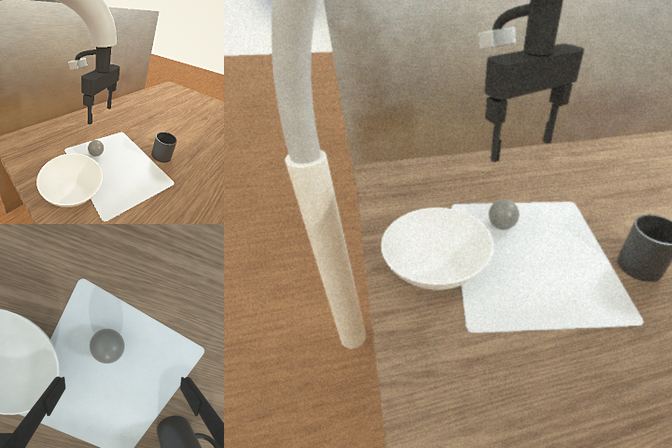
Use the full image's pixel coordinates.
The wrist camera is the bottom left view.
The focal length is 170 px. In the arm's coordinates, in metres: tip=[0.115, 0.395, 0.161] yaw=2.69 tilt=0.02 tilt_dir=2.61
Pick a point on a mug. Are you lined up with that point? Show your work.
Mug: at (179, 434)
Going straight down, the gripper lands at: (122, 344)
Gap right in the picture ≈ 0.107 m
Gap up in the picture ≈ -0.172 m
Picture right, in the arm's axes = (cos(yaw), sin(yaw)) = (cos(2.69), sin(2.69)) = (-0.900, 0.436)
Picture up, in the arm's axes = (-sin(yaw), cos(yaw)) = (-0.436, -0.900)
Move = gap right × picture right + gap up × picture up = 0.107 × (-0.900, 0.436) + (-0.172) × (-0.436, -0.900) = (-0.021, 0.201) m
Goal = tip + move = (0.115, 0.395) + (-0.021, 0.201) = (0.094, 0.596) m
Distance to move = √((-0.021)² + 0.201²) = 0.202 m
Lined up (within 0.02 m)? 0.202 ≥ 0.02, so no
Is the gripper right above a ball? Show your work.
Ball: at (107, 346)
Going straight down, the gripper lands at: (122, 344)
Gap right in the picture ≈ -0.023 m
Gap up in the picture ≈ 0.003 m
Picture right, in the arm's axes = (cos(yaw), sin(yaw)) = (cos(2.69), sin(2.69)) = (-0.900, 0.436)
Picture up, in the arm's axes = (-sin(yaw), cos(yaw)) = (-0.436, -0.900)
Move = gap right × picture right + gap up × picture up = -0.023 × (-0.900, 0.436) + 0.003 × (-0.436, -0.900) = (0.019, -0.013) m
Goal = tip + move = (0.115, 0.395) + (0.019, -0.013) = (0.134, 0.382) m
Distance to move = √(0.019² + (-0.013)²) = 0.023 m
Lined up (within 0.02 m)? 0.023 ≥ 0.02, so no
